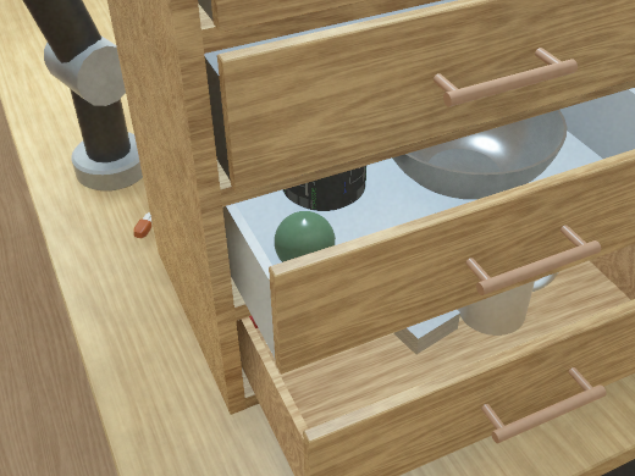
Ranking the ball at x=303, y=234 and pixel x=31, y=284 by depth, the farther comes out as pixel x=31, y=284.
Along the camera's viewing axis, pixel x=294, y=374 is 0.775 metres out.
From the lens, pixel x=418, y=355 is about 0.791 metres away.
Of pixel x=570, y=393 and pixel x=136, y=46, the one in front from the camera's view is pixel x=136, y=46.
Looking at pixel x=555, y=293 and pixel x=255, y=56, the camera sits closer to pixel x=255, y=56.
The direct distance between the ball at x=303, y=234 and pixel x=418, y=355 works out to 0.218 metres.
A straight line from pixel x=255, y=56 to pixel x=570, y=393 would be 0.460 metres long.
